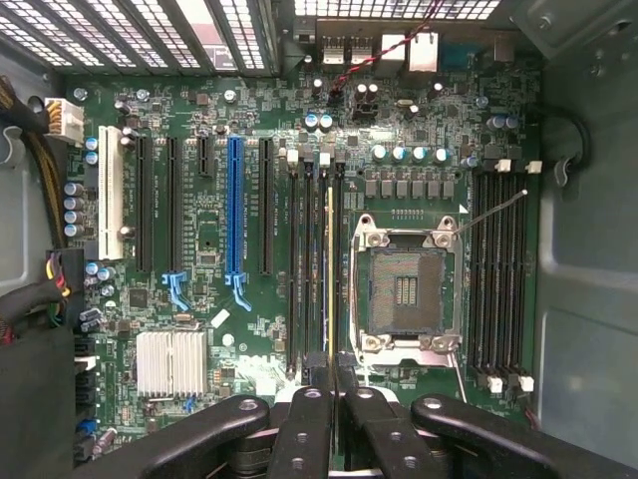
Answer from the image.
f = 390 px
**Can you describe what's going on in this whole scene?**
An open computer case is seen from above, with a green circuit board full of slots, chips and connectors inside. A black jointed gripper reaches in from the bottom edge, its jaws close to the long upright slots near the middle. Metal case walls frame the sides, and a vented panel lets light through at the top.

**Let me know whether point (340, 77) is farther from the camera than 0.6 m. Format: JSON**
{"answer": false}

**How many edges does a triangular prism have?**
A triangular prism has nine edges.

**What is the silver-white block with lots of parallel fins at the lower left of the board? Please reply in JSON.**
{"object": "heatsink"}

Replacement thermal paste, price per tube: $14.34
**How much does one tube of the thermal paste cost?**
One tube of the thermal paste costs $14.34.

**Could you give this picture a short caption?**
Gripper over an open computer

**0.2 m — is the spot @ (329, 269) closer than that to the camera? Format: JSON**
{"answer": false}

